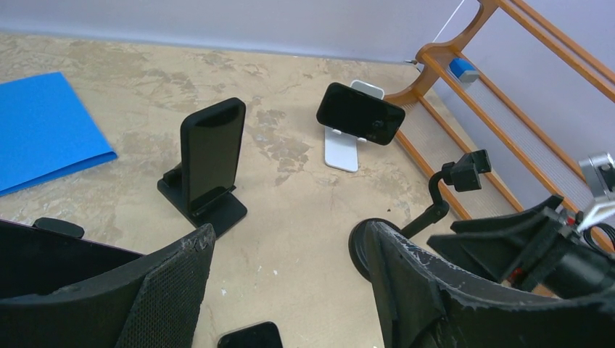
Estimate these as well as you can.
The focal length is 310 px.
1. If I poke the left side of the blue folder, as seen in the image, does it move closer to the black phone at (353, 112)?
yes
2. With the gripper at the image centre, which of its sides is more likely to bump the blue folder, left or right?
left
